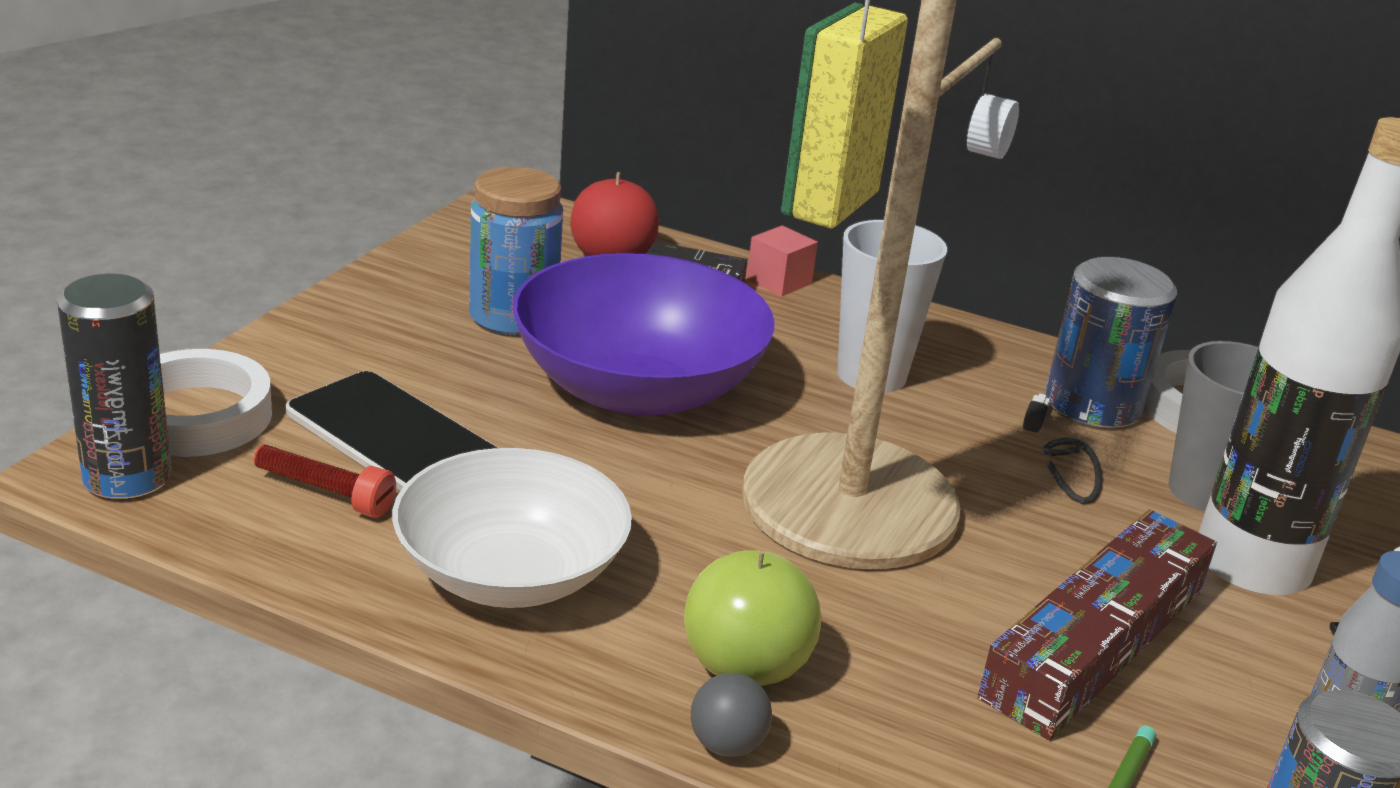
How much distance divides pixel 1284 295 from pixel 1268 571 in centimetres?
18.0

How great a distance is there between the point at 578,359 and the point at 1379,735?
63.2cm

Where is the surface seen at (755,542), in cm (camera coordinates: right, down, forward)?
(3.5, 9.4, 95.2)

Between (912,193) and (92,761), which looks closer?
(912,193)

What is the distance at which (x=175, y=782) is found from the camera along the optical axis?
189.4 cm

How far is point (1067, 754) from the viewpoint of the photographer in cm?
81.3

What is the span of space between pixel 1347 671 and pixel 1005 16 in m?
0.710

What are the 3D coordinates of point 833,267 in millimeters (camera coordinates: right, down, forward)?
(132, -125, 1477)

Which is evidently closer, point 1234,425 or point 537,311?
point 1234,425

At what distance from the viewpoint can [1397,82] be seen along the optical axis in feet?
3.907

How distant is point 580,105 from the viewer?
59.75 inches

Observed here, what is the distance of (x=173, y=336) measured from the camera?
2.840 metres

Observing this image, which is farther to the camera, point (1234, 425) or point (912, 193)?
point (1234, 425)

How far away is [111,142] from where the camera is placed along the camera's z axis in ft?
11.788

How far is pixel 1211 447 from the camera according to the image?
1004 millimetres

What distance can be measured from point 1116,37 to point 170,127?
2.973m

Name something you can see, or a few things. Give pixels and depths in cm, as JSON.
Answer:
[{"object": "bowl", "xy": [511, 525], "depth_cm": 93.4}]

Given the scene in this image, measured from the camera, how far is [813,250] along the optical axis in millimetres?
1260
